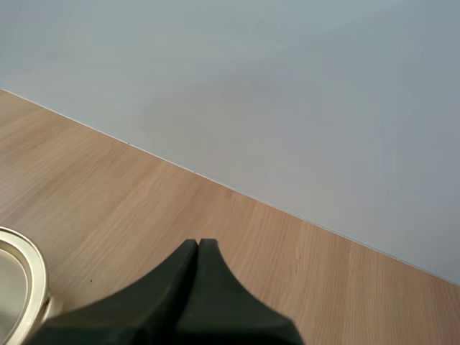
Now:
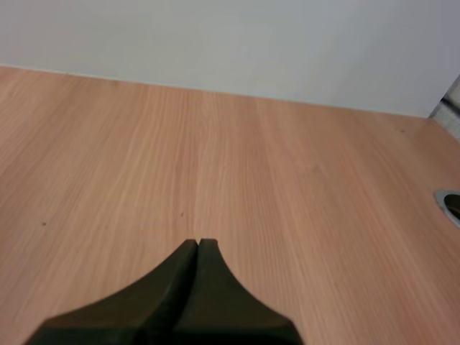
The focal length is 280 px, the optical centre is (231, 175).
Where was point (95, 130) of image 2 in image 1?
hidden
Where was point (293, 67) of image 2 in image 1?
[400, 232]
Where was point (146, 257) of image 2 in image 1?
out of view
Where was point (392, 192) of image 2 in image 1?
out of view
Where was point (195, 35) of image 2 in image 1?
[311, 182]
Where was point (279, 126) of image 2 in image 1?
[366, 291]
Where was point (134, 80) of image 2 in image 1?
[245, 193]
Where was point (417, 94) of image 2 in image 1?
out of view
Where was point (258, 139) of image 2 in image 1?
[339, 303]
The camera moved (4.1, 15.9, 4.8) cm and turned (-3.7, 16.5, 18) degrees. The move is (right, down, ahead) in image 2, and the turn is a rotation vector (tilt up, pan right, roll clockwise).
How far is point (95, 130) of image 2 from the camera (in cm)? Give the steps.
Match in image 1: hidden, so can't triangulate
Estimated depth ≈ 32.5 cm
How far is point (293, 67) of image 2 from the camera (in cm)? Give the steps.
Match in image 1: (400, 232)
Lens distortion: small
Without the rotation = (400, 232) rotated by (3.7, -16.5, -18) degrees = (310, 172)
Shift in y = 172 − 67 = 105 px
Pixels from centre = 172 − 175 = -3 px
Depth = (focal length × move down − pixels from centre × move ahead) / shift = (280 × 15.9 − (-3) × 4.8) / 105 = (4452 − (-14.4)) / 105 = 4466.4 / 105 = 42.5 cm
